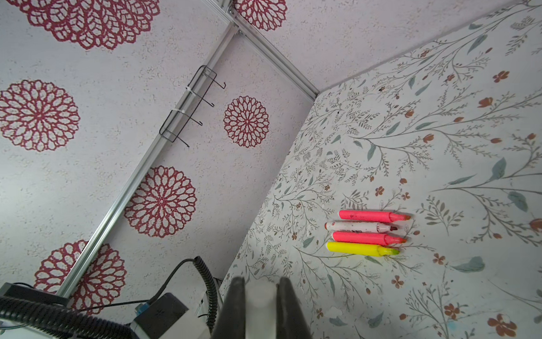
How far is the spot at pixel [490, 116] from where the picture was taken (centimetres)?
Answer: Roughly 29.2 centimetres from the viewpoint.
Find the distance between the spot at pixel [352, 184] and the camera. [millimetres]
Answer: Approximately 431 millimetres.
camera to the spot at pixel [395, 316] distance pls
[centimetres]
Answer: Roughly 26.6 centimetres from the viewpoint.
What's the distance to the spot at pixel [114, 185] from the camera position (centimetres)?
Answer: It's 59.9 centimetres away.
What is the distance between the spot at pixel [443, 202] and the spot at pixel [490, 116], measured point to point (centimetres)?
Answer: Best guess: 12.3 centimetres.
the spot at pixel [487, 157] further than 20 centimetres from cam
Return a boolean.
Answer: True
